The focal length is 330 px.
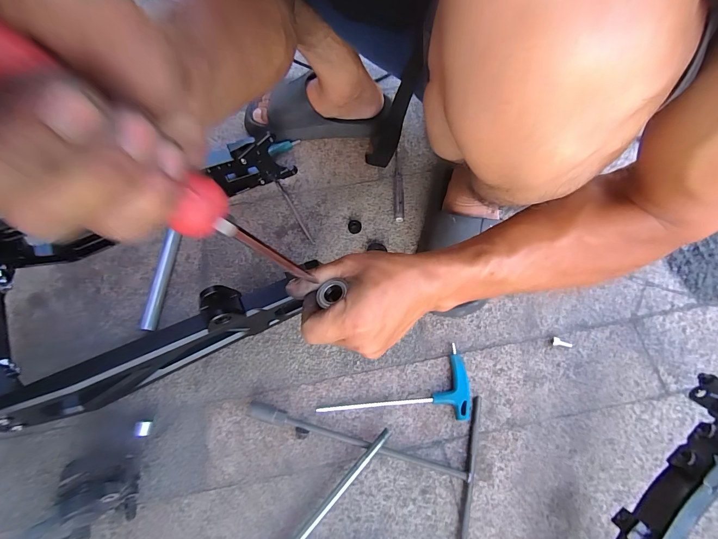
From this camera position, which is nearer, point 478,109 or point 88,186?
point 88,186

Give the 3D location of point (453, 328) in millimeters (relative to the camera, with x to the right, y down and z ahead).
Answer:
(132, 83, 467)

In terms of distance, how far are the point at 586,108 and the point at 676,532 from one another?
399mm

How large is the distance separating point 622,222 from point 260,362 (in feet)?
1.374

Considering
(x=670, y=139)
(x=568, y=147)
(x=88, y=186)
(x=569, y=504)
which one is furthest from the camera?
(x=569, y=504)

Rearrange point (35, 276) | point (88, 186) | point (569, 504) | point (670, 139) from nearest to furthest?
1. point (88, 186)
2. point (670, 139)
3. point (569, 504)
4. point (35, 276)

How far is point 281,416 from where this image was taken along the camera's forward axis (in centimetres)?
41.4

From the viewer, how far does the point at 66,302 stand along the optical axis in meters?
0.481

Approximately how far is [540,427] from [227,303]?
16.28 inches

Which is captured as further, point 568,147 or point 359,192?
point 359,192

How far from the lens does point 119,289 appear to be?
1.612 feet

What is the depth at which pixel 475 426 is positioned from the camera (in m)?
0.417

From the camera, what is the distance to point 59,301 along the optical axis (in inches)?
18.95

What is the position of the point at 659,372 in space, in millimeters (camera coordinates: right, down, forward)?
(395, 135, 438)

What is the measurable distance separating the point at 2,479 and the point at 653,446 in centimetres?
79.0

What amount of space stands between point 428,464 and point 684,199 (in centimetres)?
36.4

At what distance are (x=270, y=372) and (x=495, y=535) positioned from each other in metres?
0.327

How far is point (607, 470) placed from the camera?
400mm

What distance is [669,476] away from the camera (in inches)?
13.31

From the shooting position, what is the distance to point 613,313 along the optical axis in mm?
468

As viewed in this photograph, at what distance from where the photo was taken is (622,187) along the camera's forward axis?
24.3 cm

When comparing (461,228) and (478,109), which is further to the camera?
(461,228)

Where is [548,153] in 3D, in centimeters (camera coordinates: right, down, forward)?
(8.5, -5.2, 15.0)
